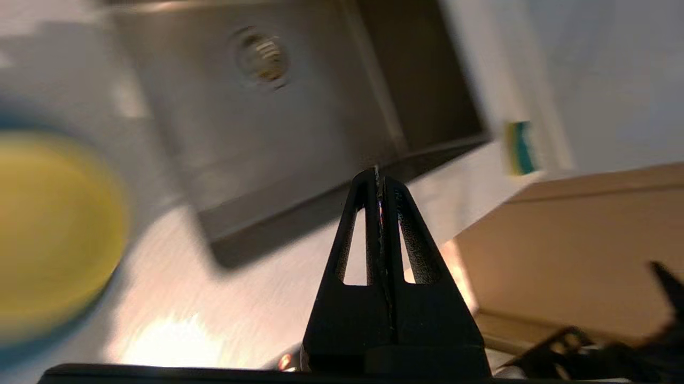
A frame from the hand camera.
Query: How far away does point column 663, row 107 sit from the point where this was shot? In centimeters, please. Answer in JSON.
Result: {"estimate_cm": 48.7}
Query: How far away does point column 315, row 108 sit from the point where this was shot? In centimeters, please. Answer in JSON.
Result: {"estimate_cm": 68.3}
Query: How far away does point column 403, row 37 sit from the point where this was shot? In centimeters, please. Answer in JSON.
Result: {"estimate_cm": 65.6}
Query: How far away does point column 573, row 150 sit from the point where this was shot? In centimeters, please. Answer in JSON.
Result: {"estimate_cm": 59.9}
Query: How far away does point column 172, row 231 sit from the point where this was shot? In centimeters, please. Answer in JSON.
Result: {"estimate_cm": 30.9}
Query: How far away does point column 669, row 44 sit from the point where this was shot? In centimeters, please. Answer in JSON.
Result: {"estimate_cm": 46.4}
